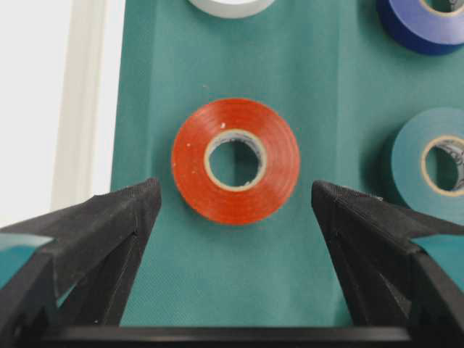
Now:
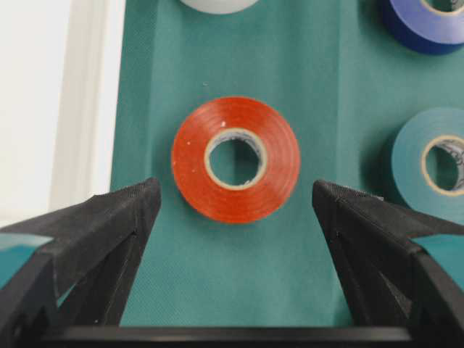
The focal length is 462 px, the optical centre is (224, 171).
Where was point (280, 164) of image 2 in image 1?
[280, 165]
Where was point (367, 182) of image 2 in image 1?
[367, 182]
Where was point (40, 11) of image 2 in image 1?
[41, 13]
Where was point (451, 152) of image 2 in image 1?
[451, 152]
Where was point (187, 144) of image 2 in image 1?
[187, 146]
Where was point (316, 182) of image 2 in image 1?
[315, 182]
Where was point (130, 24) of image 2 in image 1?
[130, 25]
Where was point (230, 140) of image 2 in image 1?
[230, 141]
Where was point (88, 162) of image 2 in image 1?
[89, 164]
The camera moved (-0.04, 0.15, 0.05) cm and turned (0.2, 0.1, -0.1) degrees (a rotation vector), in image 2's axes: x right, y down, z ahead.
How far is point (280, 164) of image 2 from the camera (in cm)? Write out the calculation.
Match in image 1: (280, 165)
Lens distortion: small
With the camera's turn undone = (280, 165) rotated by (-0.2, -0.1, 0.1) degrees = (279, 167)
Parallax in y = 167 - 164 = 3 px, too small to triangulate
Depth ≈ 26.9 cm
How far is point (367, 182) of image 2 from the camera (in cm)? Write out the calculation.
Match in image 1: (367, 182)
Lens distortion: small
With the camera's turn undone = (367, 182) rotated by (-0.2, -0.1, 0.1) degrees = (366, 184)
Parallax in y = 184 - 182 = 2 px, too small to triangulate
Depth ≈ 28.9 cm
